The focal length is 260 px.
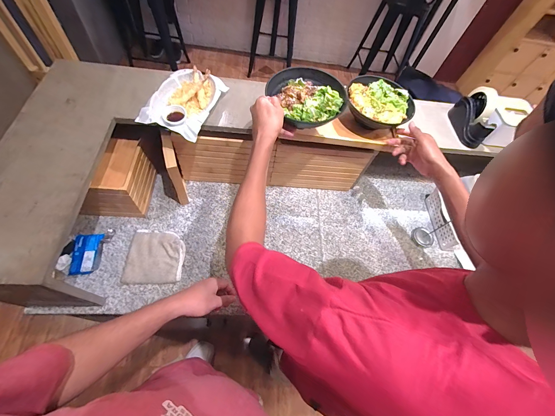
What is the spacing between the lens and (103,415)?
208 millimetres

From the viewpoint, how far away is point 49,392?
29.6 cm

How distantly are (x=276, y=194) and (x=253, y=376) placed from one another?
105.7 centimetres

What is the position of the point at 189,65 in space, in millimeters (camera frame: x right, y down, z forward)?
(-816, -1322, 2390)

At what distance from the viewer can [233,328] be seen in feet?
4.69

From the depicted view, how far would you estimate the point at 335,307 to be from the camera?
0.27 meters

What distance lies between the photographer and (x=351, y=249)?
804mm

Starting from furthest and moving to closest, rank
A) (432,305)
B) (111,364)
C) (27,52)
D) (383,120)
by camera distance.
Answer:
(27,52) → (383,120) → (111,364) → (432,305)

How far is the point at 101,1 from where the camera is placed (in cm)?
180.8

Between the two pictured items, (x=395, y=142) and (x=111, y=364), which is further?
(x=395, y=142)

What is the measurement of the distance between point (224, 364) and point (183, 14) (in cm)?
258.4

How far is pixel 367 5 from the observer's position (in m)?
2.26

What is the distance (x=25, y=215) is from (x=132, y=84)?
41.5cm

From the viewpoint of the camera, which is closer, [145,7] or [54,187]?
[54,187]

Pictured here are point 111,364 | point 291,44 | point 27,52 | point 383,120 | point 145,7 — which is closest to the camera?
point 111,364

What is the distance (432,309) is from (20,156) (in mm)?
823

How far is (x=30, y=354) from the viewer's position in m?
0.30

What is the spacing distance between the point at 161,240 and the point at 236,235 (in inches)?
15.03

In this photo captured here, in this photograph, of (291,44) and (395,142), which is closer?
(395,142)

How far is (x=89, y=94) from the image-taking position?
0.66 meters

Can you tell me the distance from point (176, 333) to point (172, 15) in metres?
2.26

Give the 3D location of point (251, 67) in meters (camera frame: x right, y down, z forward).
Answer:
(-0.245, -1.304, 2.398)

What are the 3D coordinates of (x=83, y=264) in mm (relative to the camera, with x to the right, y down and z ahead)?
(-512, 148, 680)
